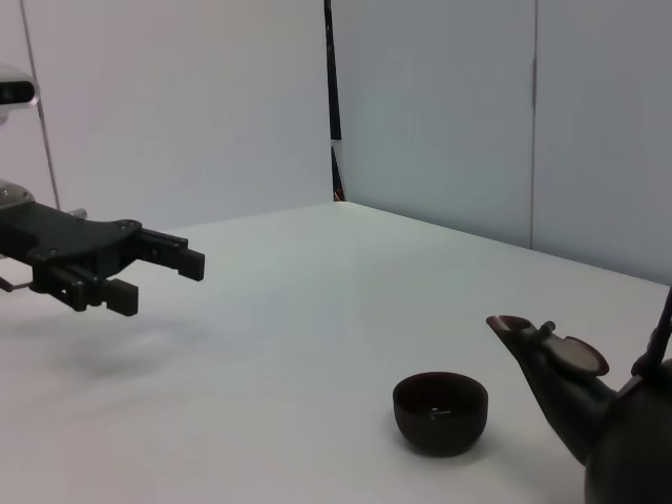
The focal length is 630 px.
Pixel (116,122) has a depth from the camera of 80 cm.
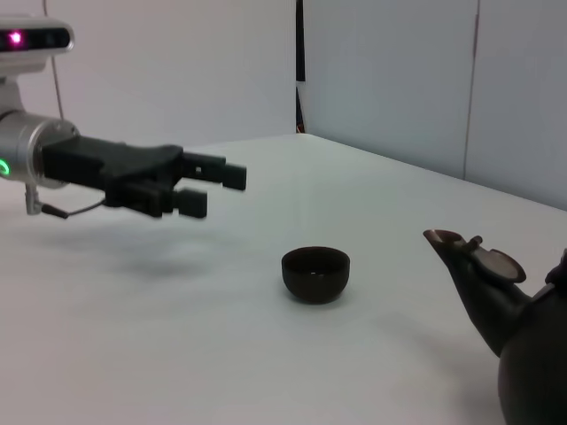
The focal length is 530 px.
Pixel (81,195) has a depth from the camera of 65 cm.
